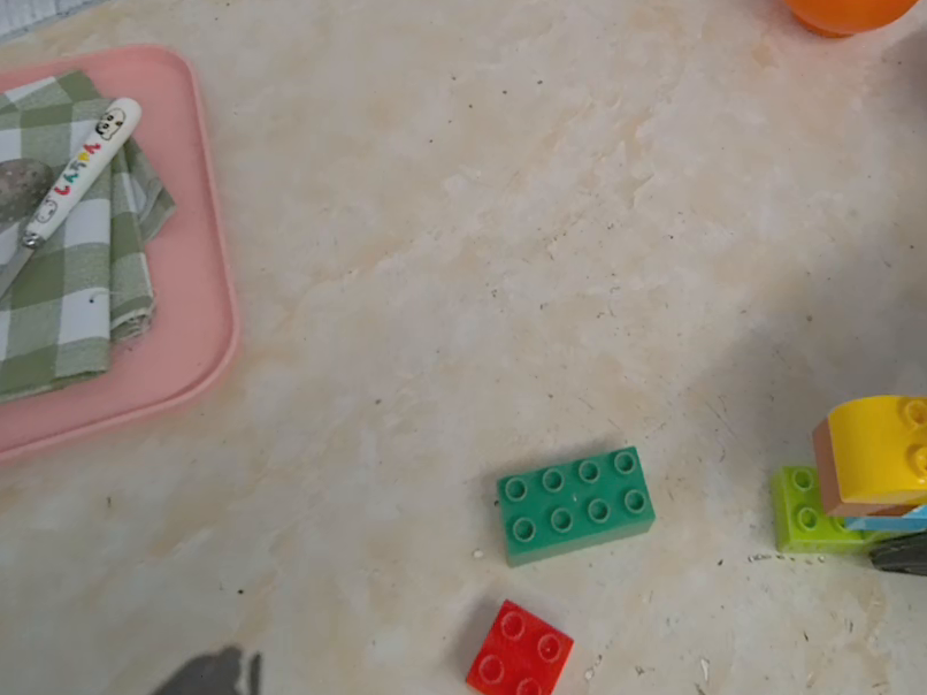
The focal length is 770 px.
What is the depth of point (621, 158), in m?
0.440
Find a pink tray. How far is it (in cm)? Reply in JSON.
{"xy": [191, 287], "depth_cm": 37.1}
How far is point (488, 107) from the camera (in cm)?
45.0
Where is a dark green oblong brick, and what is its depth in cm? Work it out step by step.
Pixel: (574, 502)
Endpoints: (502, 523), (649, 489)
Span in pixels = √((649 − 502)² + (523 − 489)²) = 151 px
Real span ≈ 6.2 cm
Distance from the camera = focal length × real span / span in pixels = 770 × 6.2 / 151 = 31.6 cm
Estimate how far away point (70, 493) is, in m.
0.321
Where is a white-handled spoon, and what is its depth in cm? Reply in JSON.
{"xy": [79, 172], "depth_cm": 37.3}
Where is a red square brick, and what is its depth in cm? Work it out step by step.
Pixel: (519, 663)
Endpoints: (482, 644), (557, 682)
Span in pixels = √((557 − 482)² + (682 − 644)²) = 84 px
Real span ≈ 3.1 cm
Distance from the camera = focal length × real span / span in pixels = 770 × 3.1 / 84 = 28.4 cm
